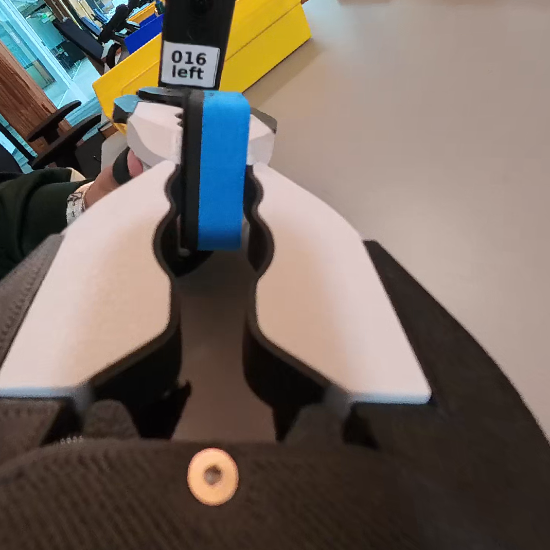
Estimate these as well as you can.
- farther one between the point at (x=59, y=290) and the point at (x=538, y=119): the point at (x=538, y=119)
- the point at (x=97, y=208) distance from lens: 3.8 inches
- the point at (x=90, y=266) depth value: 3.3 inches
